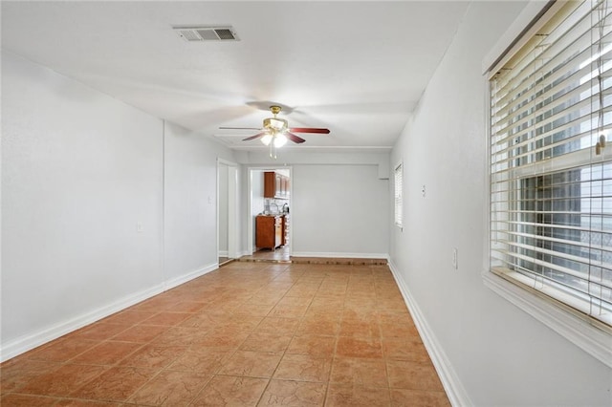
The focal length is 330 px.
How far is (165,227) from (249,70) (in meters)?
2.71

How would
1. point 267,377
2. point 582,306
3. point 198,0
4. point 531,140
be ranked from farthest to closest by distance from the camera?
point 267,377 → point 198,0 → point 531,140 → point 582,306

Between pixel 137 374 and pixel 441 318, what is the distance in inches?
88.2

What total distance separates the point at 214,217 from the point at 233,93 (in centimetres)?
305

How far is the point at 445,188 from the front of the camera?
2.34 metres

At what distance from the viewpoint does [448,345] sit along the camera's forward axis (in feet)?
7.22

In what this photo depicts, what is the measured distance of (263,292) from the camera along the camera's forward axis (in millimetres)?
4465

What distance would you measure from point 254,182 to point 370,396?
6678 millimetres

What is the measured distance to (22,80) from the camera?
2617 millimetres

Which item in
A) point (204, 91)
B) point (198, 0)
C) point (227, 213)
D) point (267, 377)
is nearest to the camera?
point (198, 0)

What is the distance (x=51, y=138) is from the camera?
9.39 ft

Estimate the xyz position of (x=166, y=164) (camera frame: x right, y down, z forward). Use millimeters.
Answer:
(-1939, -540, 4531)

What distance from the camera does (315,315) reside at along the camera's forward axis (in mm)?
3537

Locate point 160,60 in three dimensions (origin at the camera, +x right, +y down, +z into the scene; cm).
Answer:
(-118, -115, 262)

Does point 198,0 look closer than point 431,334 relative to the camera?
Yes

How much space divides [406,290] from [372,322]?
104 centimetres

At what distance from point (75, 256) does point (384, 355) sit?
2.98m

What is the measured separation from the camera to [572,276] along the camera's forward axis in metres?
1.05

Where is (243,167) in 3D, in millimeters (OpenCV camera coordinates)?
(-1423, -815, 7387)

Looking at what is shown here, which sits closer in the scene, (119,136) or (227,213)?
(119,136)

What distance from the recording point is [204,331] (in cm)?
312

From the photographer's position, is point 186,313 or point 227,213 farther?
point 227,213

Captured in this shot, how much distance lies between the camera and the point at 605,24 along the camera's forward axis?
0.85 meters
